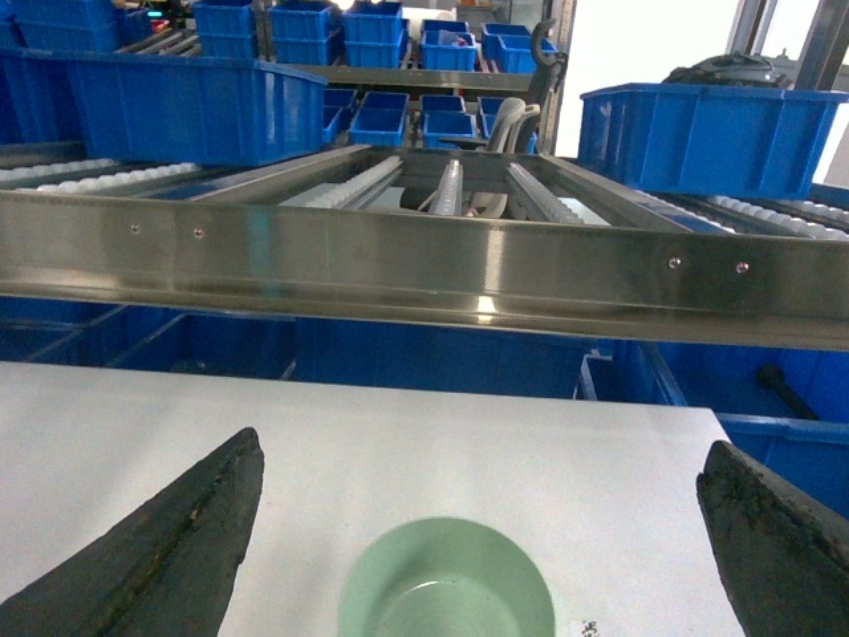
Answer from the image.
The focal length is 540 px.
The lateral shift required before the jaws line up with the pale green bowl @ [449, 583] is 0.2cm left.
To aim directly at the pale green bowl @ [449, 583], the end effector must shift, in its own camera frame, down.
